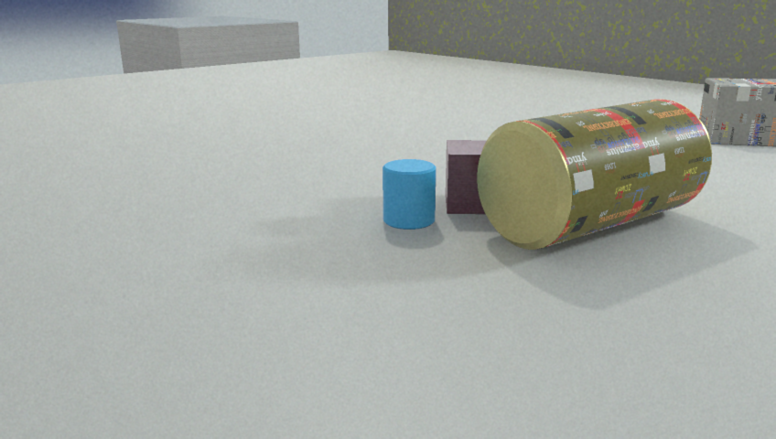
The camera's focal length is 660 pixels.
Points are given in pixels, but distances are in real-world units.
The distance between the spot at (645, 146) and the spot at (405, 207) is 5.1 inches.
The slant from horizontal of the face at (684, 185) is 77 degrees.
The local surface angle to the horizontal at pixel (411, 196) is 90 degrees.
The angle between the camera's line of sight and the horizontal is 20 degrees.
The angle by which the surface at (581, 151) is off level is 50 degrees.
